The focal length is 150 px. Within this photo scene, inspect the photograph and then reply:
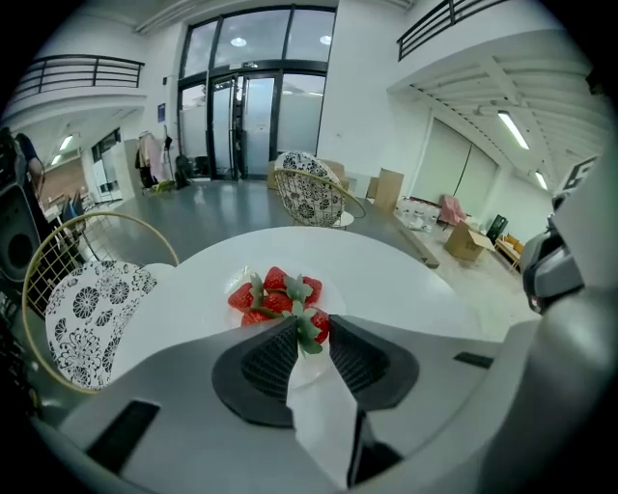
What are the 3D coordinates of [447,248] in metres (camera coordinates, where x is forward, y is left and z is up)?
(2.269, -2.693, -0.052)

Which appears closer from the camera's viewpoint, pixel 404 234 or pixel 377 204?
pixel 404 234

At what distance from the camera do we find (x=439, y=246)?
7.624ft

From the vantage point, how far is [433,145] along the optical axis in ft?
7.81

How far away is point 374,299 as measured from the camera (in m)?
0.18

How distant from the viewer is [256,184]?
316.2cm

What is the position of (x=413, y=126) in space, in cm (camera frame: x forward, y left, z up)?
(219.8, -217.8, 253.8)

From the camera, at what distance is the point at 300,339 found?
0.360 feet

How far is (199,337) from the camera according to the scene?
11.2cm

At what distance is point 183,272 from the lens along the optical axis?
0.17m

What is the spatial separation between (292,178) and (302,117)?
3045 millimetres

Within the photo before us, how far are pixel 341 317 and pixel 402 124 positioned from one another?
3801mm

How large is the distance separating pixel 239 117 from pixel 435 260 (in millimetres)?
4473

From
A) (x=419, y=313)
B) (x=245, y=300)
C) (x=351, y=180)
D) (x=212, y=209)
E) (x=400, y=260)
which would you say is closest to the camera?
(x=245, y=300)

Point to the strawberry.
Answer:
(317, 325)

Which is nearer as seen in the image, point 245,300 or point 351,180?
point 245,300

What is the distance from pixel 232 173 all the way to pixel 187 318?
3.88 metres

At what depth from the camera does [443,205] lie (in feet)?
9.89
